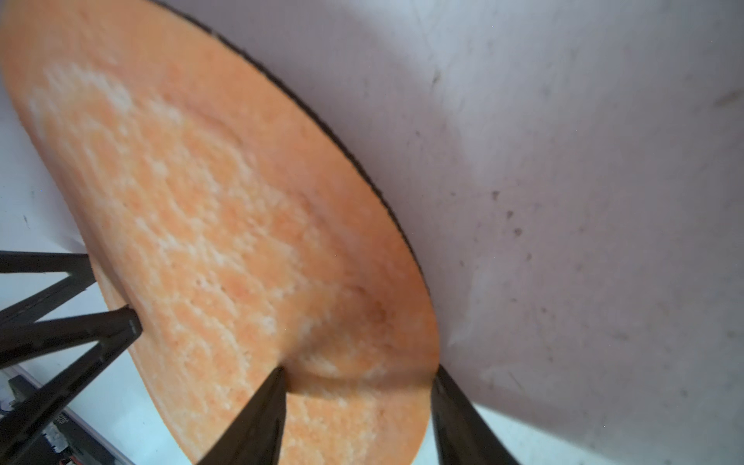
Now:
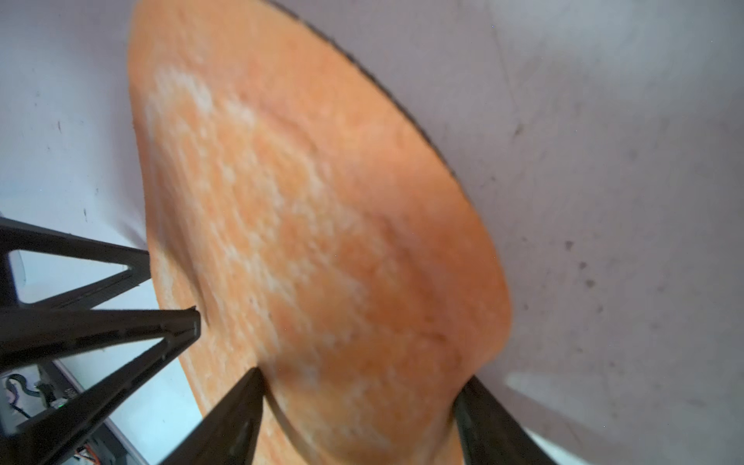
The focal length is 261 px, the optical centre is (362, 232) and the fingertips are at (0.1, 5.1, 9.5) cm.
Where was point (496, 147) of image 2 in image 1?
[417, 99]
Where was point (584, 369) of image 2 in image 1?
[520, 317]
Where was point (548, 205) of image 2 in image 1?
[471, 155]
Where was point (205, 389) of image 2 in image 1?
[156, 390]
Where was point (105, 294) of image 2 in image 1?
[48, 304]
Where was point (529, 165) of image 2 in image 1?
[450, 114]
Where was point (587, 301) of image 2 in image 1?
[516, 250]
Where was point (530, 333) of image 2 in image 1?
[467, 288]
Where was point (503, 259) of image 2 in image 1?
[435, 217]
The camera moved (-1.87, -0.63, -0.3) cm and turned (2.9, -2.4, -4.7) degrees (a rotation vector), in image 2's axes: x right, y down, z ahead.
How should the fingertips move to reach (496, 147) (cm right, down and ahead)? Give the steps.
Match in image 1: (417, 99)
Lens distortion: small
With the camera's turn undone = (417, 99) rotated by (-2.9, 2.4, 4.7) degrees = (437, 119)
Parallax in x = 437 - 496 = -59 px
Pixels from centre = 437 - 362 = 75 px
Depth = (focal length × move right - pixels from centre × move ahead) / parallax = (261 × (-1.87) - 75 × (-0.3)) / (-59) = (-488.07 - (-22.5)) / (-59) = -465.57 / (-59) = 7.9 cm
Right of the camera ≈ 4.1 cm
Down from the camera ≈ -2.4 cm
Offset = (right, down, depth) - fingertips = (4.1, -2.4, 7.9) - (0.1, 5.1, 9.5) = (4.0, -7.5, -1.6) cm
Between the fingers? no
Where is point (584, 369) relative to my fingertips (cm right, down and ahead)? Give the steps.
Match in image 1: (520, 317)
Lens distortion: small
With the camera's turn undone = (520, 317) rotated by (-2.9, 2.4, 4.7) degrees = (530, 348)
Parallax in x = 530 - 584 = -54 px
Pixels from centre = 530 - 362 = 168 px
Depth = (focal length × move right - pixels from centre × move ahead) / parallax = (261 × (-1.87) - 168 × (-0.3)) / (-54) = (-488.07 - (-50.4)) / (-54) = -437.67 / (-54) = 8.1 cm
Right of the camera ≈ 7.0 cm
Down from the camera ≈ 4.0 cm
Offset = (right, down, depth) - fingertips = (7.0, 4.0, 8.1) - (0.1, 5.1, 9.5) = (6.9, -1.1, -1.4) cm
Between the fingers? no
